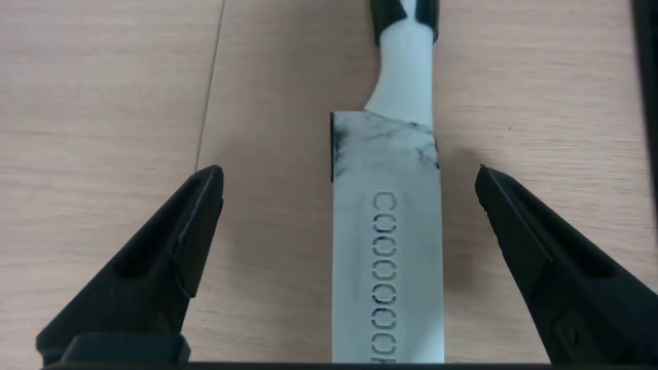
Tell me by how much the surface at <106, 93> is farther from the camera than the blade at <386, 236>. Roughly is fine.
roughly 5 centimeters
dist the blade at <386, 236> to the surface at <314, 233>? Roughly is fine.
roughly 4 centimeters
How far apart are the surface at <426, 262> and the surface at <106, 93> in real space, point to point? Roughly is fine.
roughly 18 centimeters
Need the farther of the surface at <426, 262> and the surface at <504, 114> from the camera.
the surface at <504, 114>
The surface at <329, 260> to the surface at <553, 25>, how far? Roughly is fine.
roughly 16 centimeters
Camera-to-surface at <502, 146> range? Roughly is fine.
roughly 15 centimeters
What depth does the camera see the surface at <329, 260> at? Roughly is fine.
roughly 15 centimeters
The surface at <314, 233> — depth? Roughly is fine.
roughly 15 centimeters
